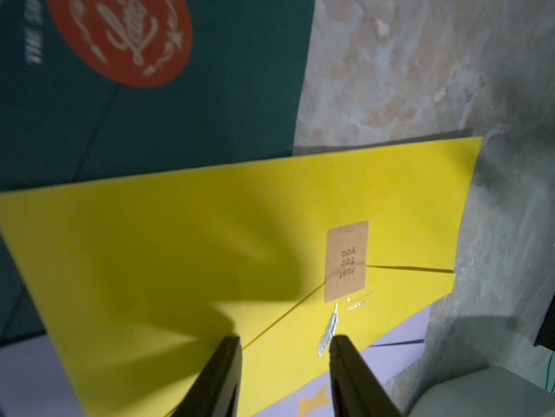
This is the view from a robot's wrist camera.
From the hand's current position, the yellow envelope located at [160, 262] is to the left.
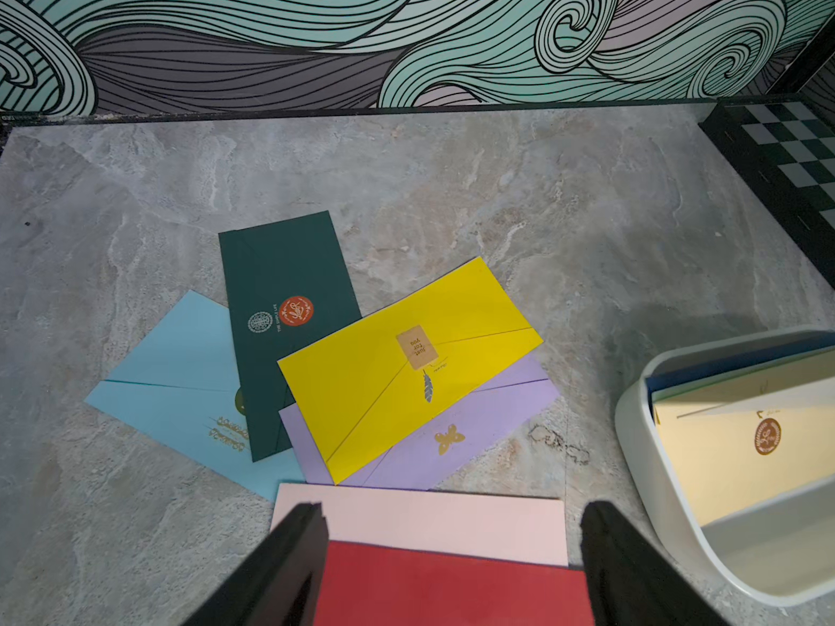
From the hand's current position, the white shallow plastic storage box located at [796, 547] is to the right.
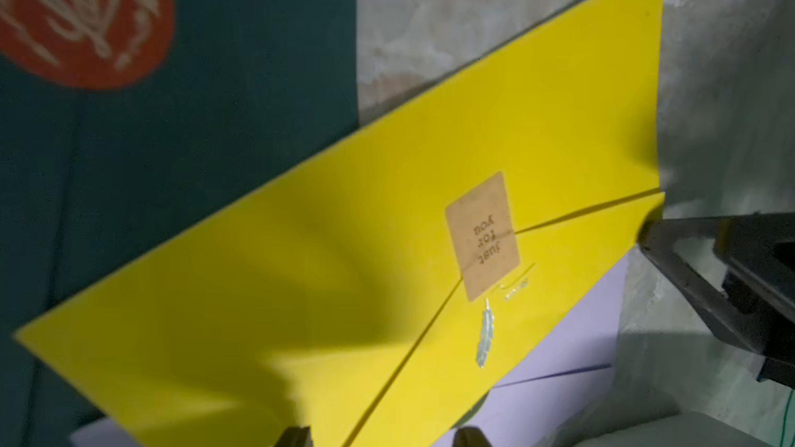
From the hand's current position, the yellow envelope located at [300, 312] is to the left.
